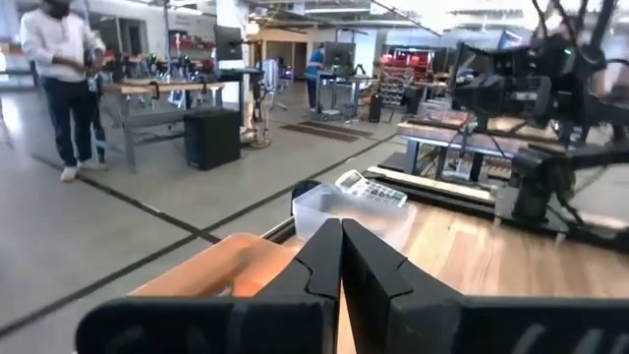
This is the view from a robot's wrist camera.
camera distance: the spot at (81, 281) less than the spot at (335, 235)?
(1) No (2) Yes
1
Out of the spot at (39, 324) and the spot at (260, 128), which one is the farther away?
(1) the spot at (260, 128) (2) the spot at (39, 324)
1
Can you tell me which is farther away, the spot at (84, 261) or the spot at (176, 186)?
(1) the spot at (84, 261) (2) the spot at (176, 186)
2
What distance is the spot at (393, 143) from the camera at?
(1) 15.5 feet (2) 10.5 feet
1
How much is the distance from the spot at (335, 235) to the spot at (260, 128)?
(1) 15.7 feet (2) 24.5 feet
1
